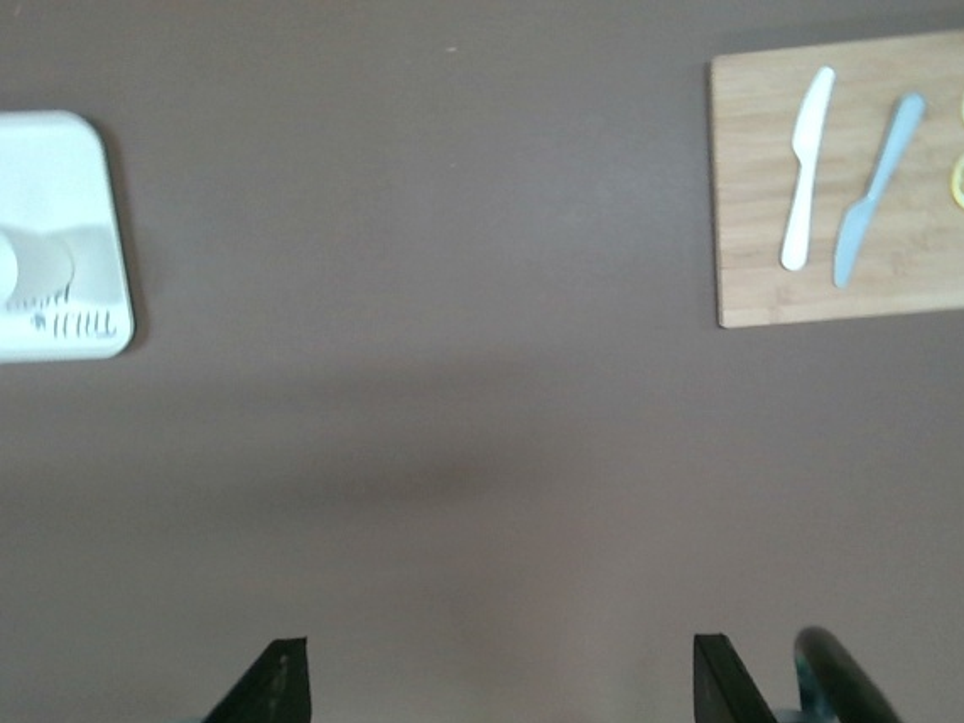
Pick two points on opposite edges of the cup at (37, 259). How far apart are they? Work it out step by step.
Real size ~ 6.1 cm
Edge pixels: (37, 233), (37, 299)
Apparent size = 299 - 233 = 66 px
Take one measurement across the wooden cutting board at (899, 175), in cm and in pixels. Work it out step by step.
Real size ~ 24.2 cm
Edge pixels: (888, 40), (912, 311)
Apparent size = sqrt((912 - 888)**2 + (311 - 40)**2) = 272 px
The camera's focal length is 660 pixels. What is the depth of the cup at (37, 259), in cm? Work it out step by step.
Distance = focal length * real size / apparent size = 660 * 6.1 / 66 = 61.0 cm
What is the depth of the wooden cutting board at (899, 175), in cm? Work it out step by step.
Distance = focal length * real size / apparent size = 660 * 24.2 / 272 = 58.7 cm
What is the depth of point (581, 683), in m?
0.717
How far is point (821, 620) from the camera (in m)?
0.698
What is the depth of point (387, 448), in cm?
66.1
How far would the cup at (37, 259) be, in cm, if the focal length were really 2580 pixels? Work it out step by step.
Distance = focal length * real size / apparent size = 2580 * 6.1 / 66 = 238.5 cm
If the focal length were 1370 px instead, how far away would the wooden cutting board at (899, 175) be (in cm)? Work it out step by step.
Distance = focal length * real size / apparent size = 1370 * 24.2 / 272 = 121.9 cm
